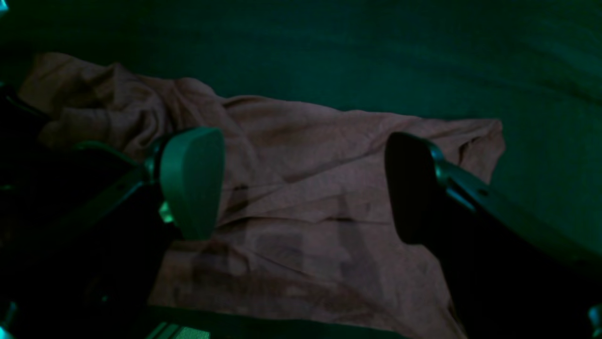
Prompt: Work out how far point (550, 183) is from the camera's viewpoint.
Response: I'd say 0.228 m.

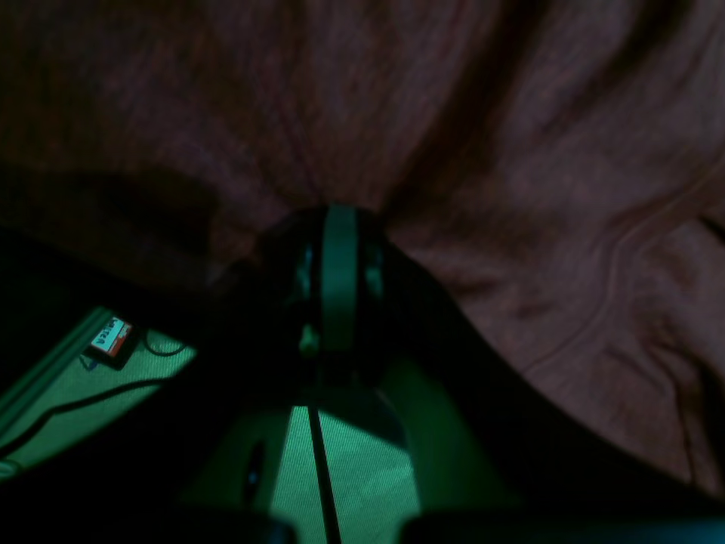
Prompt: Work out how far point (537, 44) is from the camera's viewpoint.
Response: I'd say 0.099 m.

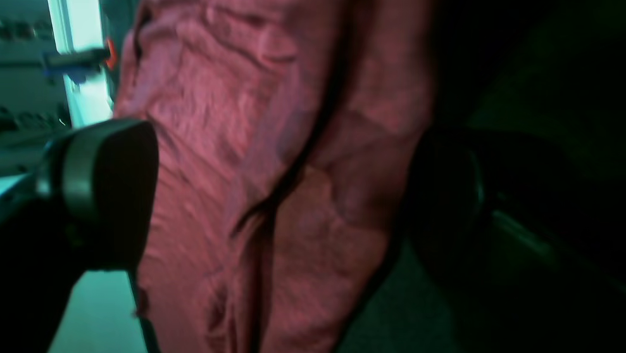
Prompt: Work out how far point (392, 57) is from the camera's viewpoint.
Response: I'd say 0.106 m.

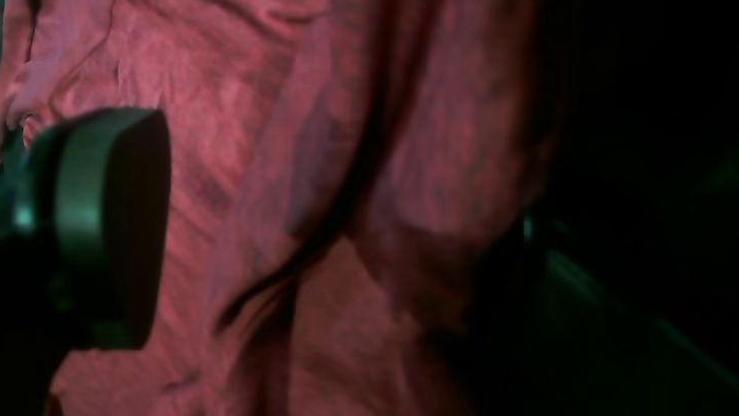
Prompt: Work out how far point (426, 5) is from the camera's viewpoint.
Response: I'd say 0.099 m.

